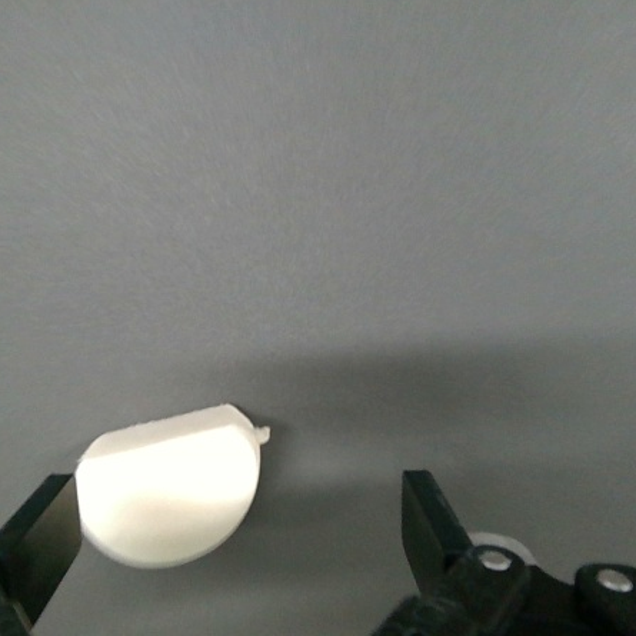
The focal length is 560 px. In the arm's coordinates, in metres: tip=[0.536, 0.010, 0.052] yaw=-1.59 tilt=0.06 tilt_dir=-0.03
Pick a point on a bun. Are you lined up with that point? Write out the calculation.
Bun: at (170, 486)
Where the gripper would land: (248, 475)
Gap right in the image ≈ -0.026 m
Gap up in the image ≈ 0.000 m
Image right, in the arm's axes = (cos(yaw), sin(yaw)) = (cos(-1.59), sin(-1.59)) = (-0.019, -1.000)
Image up, in the arm's axes = (-sin(yaw), cos(yaw)) = (1.000, -0.019)
Move = gap right × image right + gap up × image up = -0.026 × (-0.019, -1.000) + 0.000 × (1.000, -0.019) = (0.000, 0.026) m
Target = tip + move = (0.536, 0.010) + (0.000, 0.026) = (0.536, 0.036) m
Length of the move = √(0.000² + 0.026²) = 0.026 m
Lined up (within 0.02 m)? 0.026 ≥ 0.02, so no
